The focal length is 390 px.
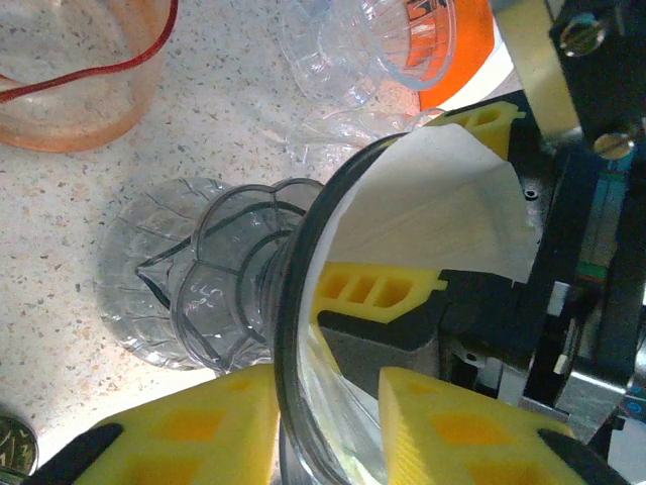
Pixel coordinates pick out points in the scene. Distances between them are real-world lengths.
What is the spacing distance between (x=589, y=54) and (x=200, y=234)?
0.123 meters

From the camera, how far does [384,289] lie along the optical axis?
11.3 centimetres

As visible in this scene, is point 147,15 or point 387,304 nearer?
point 387,304

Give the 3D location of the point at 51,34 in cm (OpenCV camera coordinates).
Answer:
(-13.6, -10.3, 19.4)

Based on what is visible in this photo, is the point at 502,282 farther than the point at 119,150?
No

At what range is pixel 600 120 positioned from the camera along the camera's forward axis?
0.240 feet

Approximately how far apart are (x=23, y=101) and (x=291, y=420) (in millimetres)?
202

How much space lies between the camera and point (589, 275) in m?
0.089

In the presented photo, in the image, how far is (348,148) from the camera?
13.00 inches

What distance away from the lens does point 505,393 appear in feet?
0.298

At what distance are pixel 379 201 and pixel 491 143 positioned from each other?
0.058 m

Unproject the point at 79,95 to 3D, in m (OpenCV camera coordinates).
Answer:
(-0.127, -0.076, 0.203)

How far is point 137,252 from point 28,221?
5.2 centimetres

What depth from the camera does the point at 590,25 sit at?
0.205ft

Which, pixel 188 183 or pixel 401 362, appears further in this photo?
pixel 188 183

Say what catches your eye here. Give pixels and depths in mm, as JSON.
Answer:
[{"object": "filter", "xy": [434, 202], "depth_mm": 130}, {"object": "dripper", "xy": [301, 293], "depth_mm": 83}]

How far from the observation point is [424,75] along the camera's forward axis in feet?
0.898

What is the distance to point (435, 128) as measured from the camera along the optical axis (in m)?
0.109
